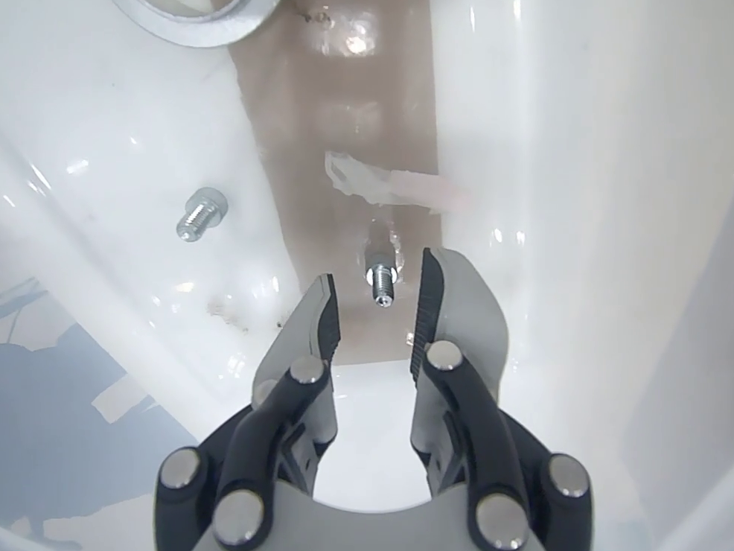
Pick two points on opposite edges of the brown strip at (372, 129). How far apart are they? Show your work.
Physical span ≈ 5.8 cm
Opposite edges: (256, 135), (435, 126)
Span in the image = √((435 - 256)² + (135 - 126)²) = 179 px
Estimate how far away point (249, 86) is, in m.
0.10
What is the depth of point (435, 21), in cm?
9.7
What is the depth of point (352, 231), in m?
0.14
